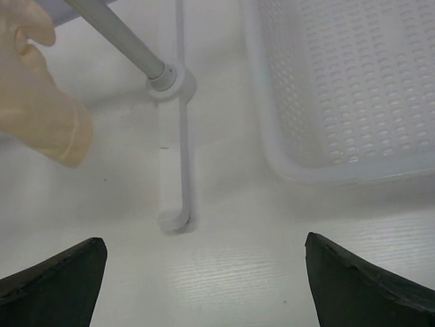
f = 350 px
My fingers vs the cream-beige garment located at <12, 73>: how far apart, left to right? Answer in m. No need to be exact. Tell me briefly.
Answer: 0.16 metres left or so.
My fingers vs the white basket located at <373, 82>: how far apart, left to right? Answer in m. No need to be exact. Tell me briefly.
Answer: 0.17 metres right or so.
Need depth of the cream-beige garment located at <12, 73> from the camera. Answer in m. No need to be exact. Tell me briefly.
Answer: Roughly 0.27 metres from the viewpoint.
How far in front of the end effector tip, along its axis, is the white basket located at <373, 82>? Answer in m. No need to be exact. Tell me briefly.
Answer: 0.24 metres from the fingertips.
